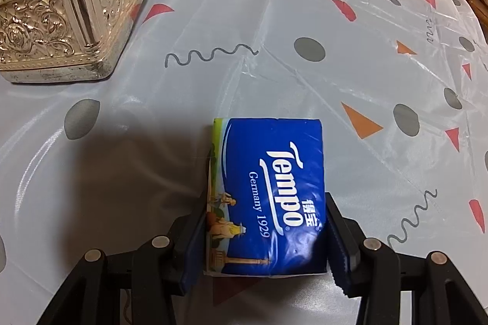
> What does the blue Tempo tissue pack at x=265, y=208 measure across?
Around 2.0 inches
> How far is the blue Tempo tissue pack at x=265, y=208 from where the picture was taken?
Around 3.7 inches
